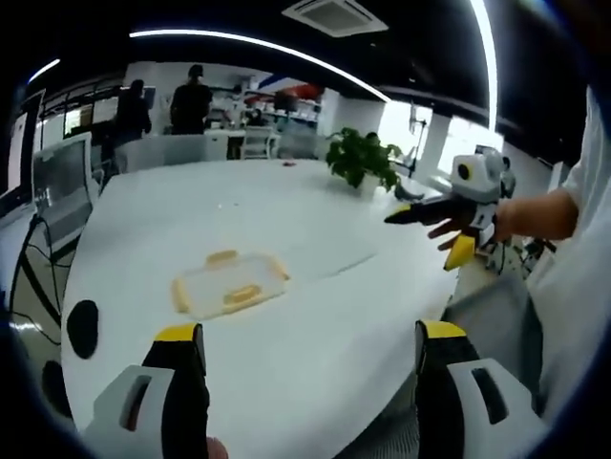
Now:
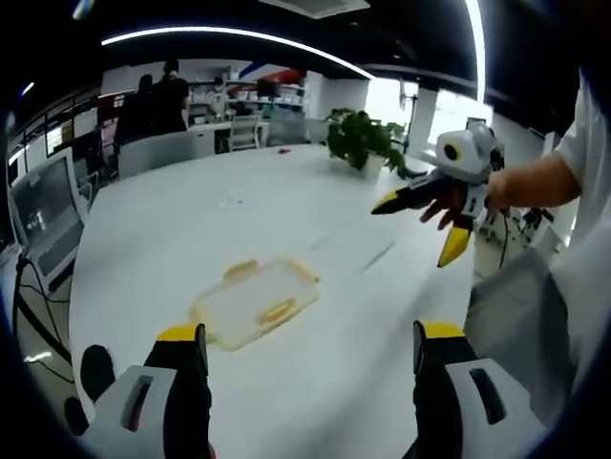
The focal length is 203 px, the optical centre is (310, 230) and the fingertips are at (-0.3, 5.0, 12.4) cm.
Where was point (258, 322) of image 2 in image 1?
[225, 301]
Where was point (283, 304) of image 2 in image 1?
[250, 287]
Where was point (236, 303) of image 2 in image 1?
[211, 284]
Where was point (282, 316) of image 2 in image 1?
[248, 300]
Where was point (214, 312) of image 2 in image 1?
[191, 289]
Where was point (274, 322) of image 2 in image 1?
[240, 304]
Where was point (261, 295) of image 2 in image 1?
[234, 281]
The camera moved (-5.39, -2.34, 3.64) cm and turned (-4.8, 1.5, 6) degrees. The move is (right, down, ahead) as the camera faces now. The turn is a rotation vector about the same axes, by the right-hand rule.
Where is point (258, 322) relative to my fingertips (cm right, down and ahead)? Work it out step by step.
In image 1: (225, 301)
Lens distortion: too large to triangulate
Depth by eye ≈ 23.2 cm
Right of the camera ≈ -6.6 cm
Down from the camera ≈ 11.7 cm
Offset = (right, down, depth) - fingertips = (-6.6, 11.7, 23.2) - (-0.3, 5.0, 12.4) = (-6.3, 6.7, 10.8) cm
Would the fingertips close on that exact spot? no
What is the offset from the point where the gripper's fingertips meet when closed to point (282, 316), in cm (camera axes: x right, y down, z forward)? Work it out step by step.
In image 1: (248, 300)
Lens distortion: too large to triangulate
Depth by eye ≈ 25.1 cm
Right of the camera ≈ -3.8 cm
Down from the camera ≈ 11.6 cm
Offset = (right, down, depth) - fingertips = (-3.8, 11.6, 25.1) - (-0.3, 5.0, 12.4) = (-3.5, 6.6, 12.7) cm
Would the fingertips close on that exact spot? no
